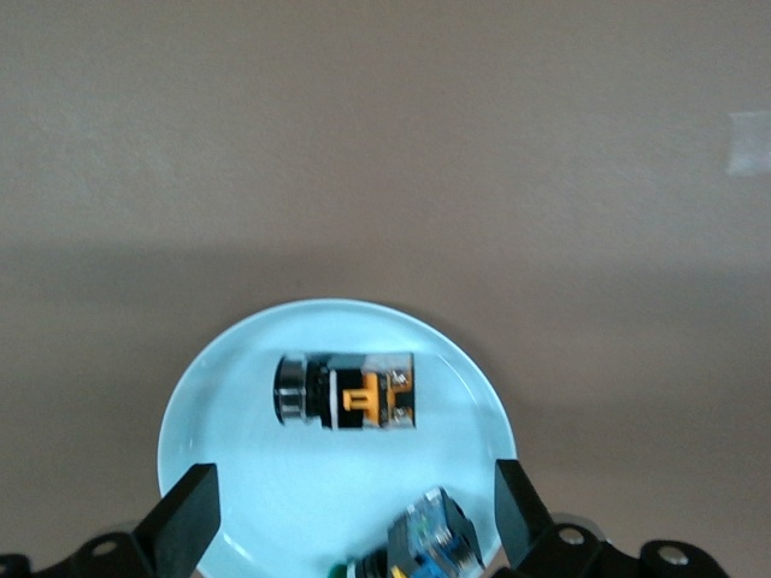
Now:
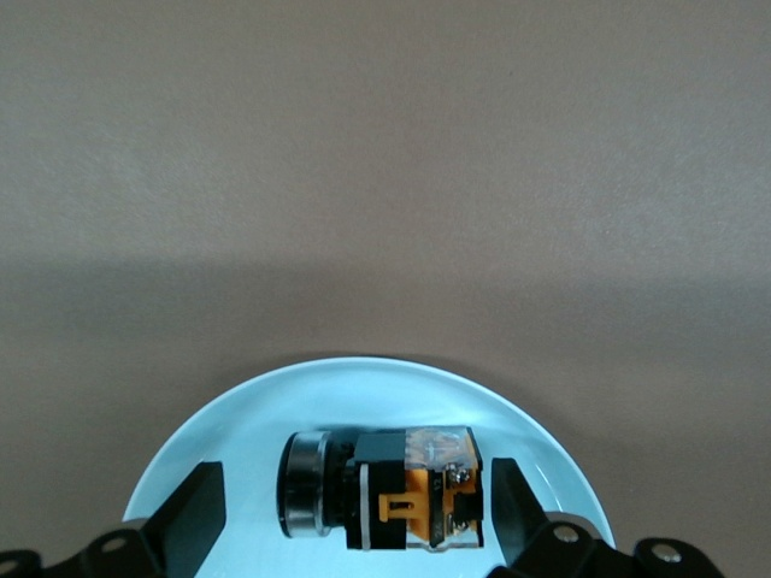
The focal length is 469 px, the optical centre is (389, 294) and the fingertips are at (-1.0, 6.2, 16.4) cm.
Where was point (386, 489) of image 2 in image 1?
[348, 387]
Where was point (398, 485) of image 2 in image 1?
[356, 385]
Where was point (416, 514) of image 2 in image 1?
[369, 405]
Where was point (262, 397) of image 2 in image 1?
[260, 331]
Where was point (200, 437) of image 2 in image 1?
[217, 359]
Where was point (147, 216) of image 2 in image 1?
[174, 197]
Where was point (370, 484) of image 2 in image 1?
[337, 384]
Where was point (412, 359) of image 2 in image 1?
[371, 301]
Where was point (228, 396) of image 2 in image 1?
[237, 328]
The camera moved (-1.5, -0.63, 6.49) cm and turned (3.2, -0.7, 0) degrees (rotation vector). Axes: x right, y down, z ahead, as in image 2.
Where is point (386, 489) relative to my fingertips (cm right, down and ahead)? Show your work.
Match in image 1: (348, 387)
Lens distortion: small
Without the rotation = (348, 387) rotated by (-3.2, 0.7, 0) degrees = (353, 414)
Disparity in y = 414 − 489 = -75 px
Pixels from centre = 414 − 294 = 120 px
Depth = (focal length × move down − pixels from centre × move ahead) / disparity = (469 × (-0.63) − 120 × 6.49) / (-75) = (-295.47 − 778.8) / (-75) = -1074.27 / (-75) = 14.3 cm
Right of the camera = (x − centre x) × depth / focal length = (386 − 389) × 14.3 / 469 = -0.1 cm
Down from the camera = (y − centre y) × depth / focal length = (489 − 294) × 14.3 / 469 = 5.9 cm
From the fingertips = (right, down, depth) − fingertips = (-0.1, 5.9, 14.3) − (-1.0, 6.2, 16.4) = (0.9, -0.3, -2.1) cm
If I closed now, would that point be between the fingertips? yes
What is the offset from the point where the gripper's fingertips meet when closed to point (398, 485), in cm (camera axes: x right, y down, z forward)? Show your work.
Match in image 1: (356, 385)
Lens distortion: small
Without the rotation = (356, 385) rotated by (-3.2, 0.7, 0) degrees = (361, 412)
Disparity in y = 412 − 485 = -73 px
Pixels from centre = 412 − 294 = 118 px
Depth = (focal length × move down − pixels from centre × move ahead) / disparity = (469 × (-0.63) − 118 × 6.49) / (-73) = (-295.47 − 765.82) / (-73) = -1061.29 / (-73) = 14.5 cm
Right of the camera = (x − centre x) × depth / focal length = (398 − 389) × 14.5 / 469 = 0.3 cm
Down from the camera = (y − centre y) × depth / focal length = (485 − 294) × 14.5 / 469 = 5.9 cm
From the fingertips = (right, down, depth) − fingertips = (0.3, 5.9, 14.5) − (-1.0, 6.2, 16.4) = (1.3, -0.3, -1.9) cm
If I closed now, would that point be between the fingertips? yes
